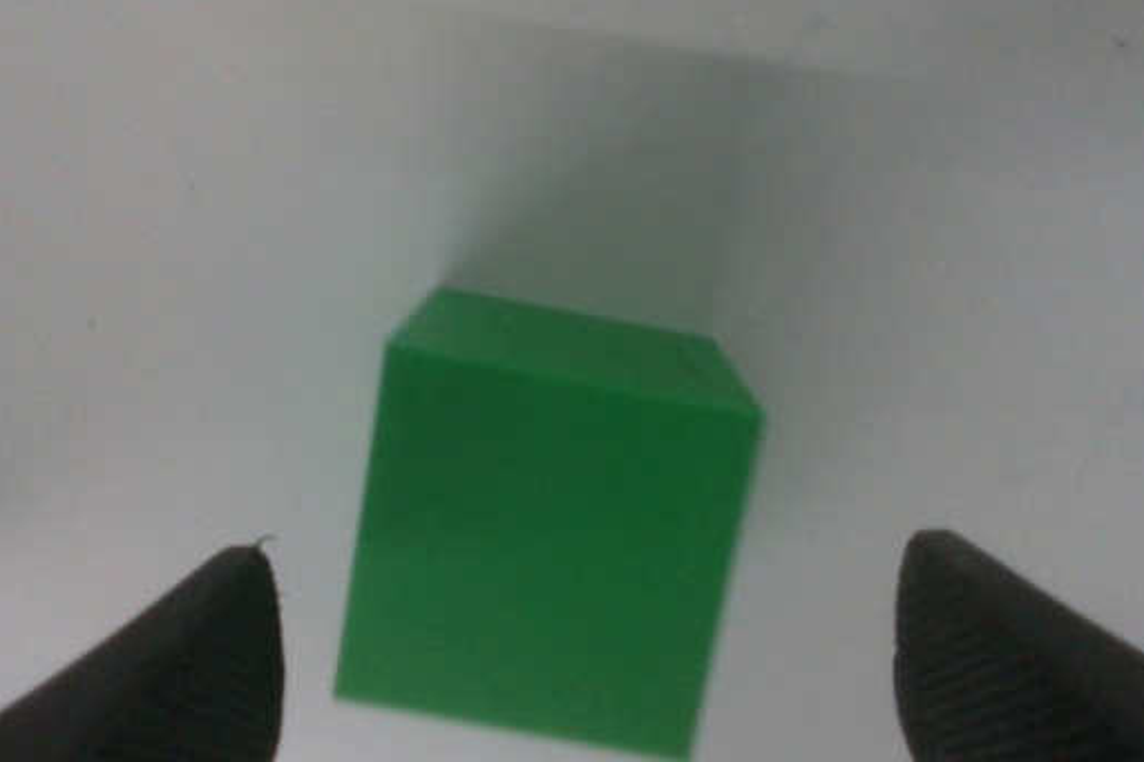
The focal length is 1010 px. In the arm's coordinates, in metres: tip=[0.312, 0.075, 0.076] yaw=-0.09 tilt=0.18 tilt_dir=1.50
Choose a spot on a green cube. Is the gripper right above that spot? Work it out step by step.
Green cube: at (548, 544)
Spot straight below the gripper: (591, 565)
Gap right in the picture ≈ -0.006 m
Gap up in the picture ≈ 0.003 m
Picture right, in the arm's axes = (cos(yaw), sin(yaw)) = (cos(-0.09), sin(-0.09)) = (0.996, -0.090)
Picture up, in the arm's axes = (-sin(yaw), cos(yaw)) = (0.090, 0.996)
Move = gap right × picture right + gap up × picture up = -0.006 × (0.996, -0.090) + 0.003 × (0.090, 0.996) = (-0.006, 0.004) m
Target = tip + move = (0.312, 0.075) + (-0.006, 0.004) = (0.306, 0.079) m
Length of the move = √((-0.006)² + 0.004²) = 0.007 m
Lined up (within 0.02 m)? 0.007 < 0.02, so yes
